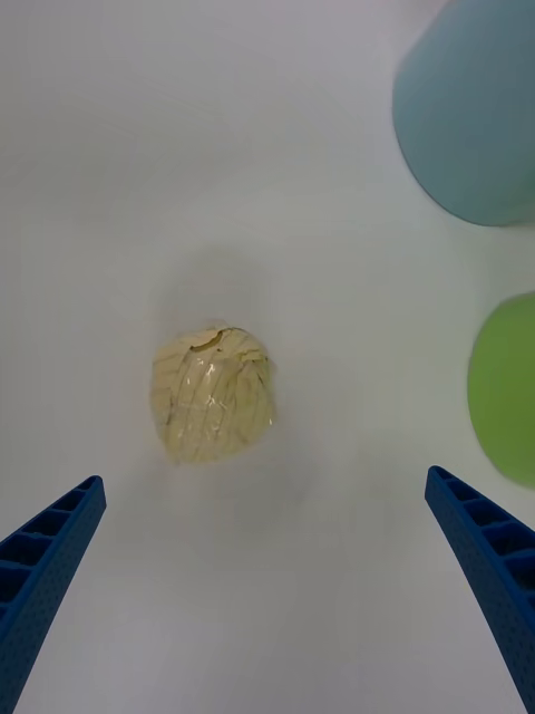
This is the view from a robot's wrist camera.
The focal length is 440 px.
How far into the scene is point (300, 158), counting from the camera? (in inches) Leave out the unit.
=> 10.9
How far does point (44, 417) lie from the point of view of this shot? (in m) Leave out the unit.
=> 0.228
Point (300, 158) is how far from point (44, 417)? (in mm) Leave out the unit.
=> 215
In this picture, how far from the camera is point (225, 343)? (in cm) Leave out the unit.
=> 20.4
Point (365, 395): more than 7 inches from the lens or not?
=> yes
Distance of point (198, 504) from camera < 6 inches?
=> no
